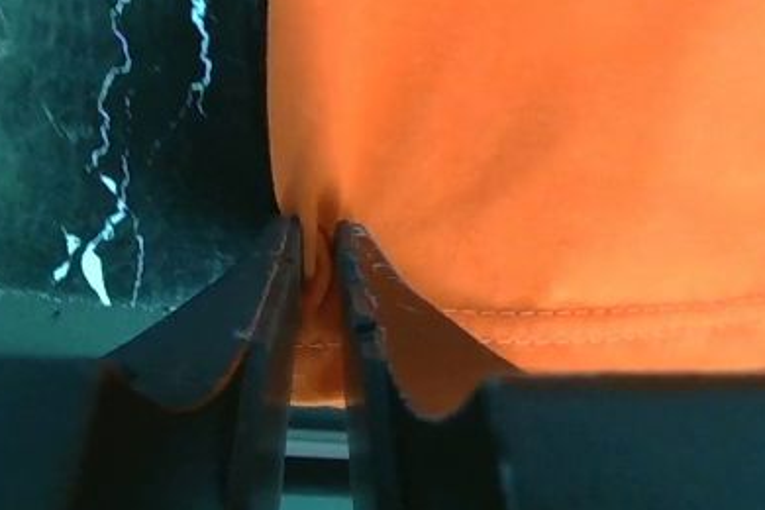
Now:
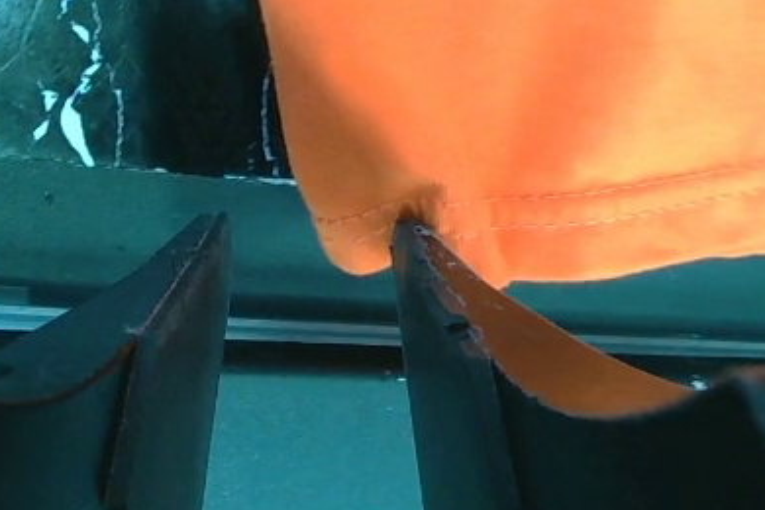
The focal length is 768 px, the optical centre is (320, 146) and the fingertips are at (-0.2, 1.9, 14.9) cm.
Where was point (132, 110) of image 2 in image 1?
[152, 257]
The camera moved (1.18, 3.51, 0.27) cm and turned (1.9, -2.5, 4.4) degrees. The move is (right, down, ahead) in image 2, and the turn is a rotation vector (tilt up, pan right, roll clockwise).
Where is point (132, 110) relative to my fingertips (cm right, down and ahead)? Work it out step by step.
Same point in image 1: (152, 257)
Lens distortion: small
With the camera's turn undone = (152, 257) rotated by (-1.9, 2.5, -4.4) degrees = (196, 293)
Disparity in y = 293 - 110 = 183 px
Pixels from centre = 293 - 146 = 147 px
Depth = (focal length × move down - pixels from centre × move ahead) / disparity = (768 × 3.51 - 147 × 0.27) / 183 = (2695.68 - 39.69) / 183 = 2655.99 / 183 = 14.5 cm
Right of the camera = (x - centre x) × depth / focal length = (132 - 320) × 14.5 / 768 = -3.5 cm
Down from the camera = (y - centre y) × depth / focal length = (110 - 146) × 14.5 / 768 = -0.7 cm
From the fingertips = (right, down, depth) - fingertips = (-3.5, -0.7, 14.5) - (-0.2, 1.9, 14.9) = (-3.3, -2.6, -0.4) cm
Between the fingers? no
